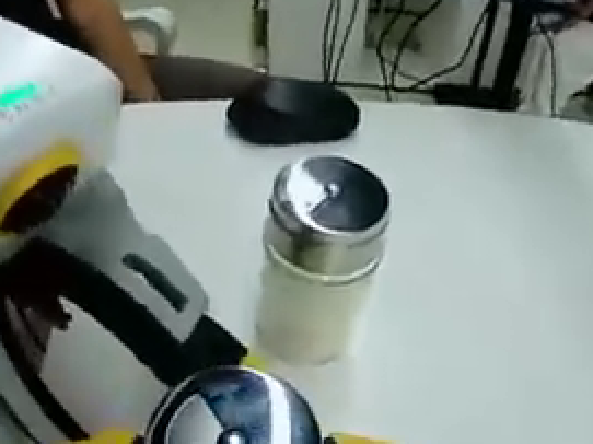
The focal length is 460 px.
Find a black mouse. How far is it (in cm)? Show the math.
Position in the image: (285, 112)
Edges: (228, 110), (357, 110)
Span in pixels = 357 − 228 = 129 px
True span ≈ 10.1 cm
Distance from the camera = focal length × true span / span in pixels = 460 × 10.1 / 129 = 36.0 cm
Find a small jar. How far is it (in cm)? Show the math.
Position in the image: (329, 206)
Edges: (266, 253), (377, 269)
Span in pixels = √((377 − 266)² + (269 − 253)²) = 112 px
True span ≈ 4.2 cm
Distance from the camera = focal length × true span / span in pixels = 460 × 4.2 / 112 = 17.2 cm
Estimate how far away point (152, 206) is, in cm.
29.0
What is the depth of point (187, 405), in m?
0.115
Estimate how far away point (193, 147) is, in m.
0.335
